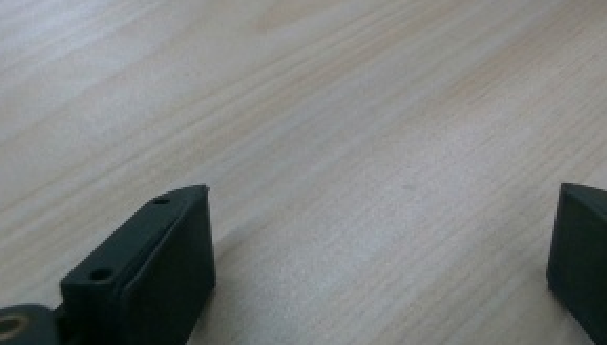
Query: In this image, is the spot at pixel x=326, y=76 over 8.6 cm away from the camera? Yes or no?
Result: Yes.
Query: Distance from the spot at pixel x=389, y=259 to the spot at pixel x=599, y=253? Measure in centimeters. Just the number.
Result: 4.5
Query: Tell me if the spot at pixel x=181, y=177 is beyond 6 cm from the camera. Yes or no?
Result: Yes.
Query: Compare the depth of the spot at pixel x=599, y=253 and the spot at pixel x=87, y=135; which is closer to the camera?
Result: spot at pixel x=599, y=253
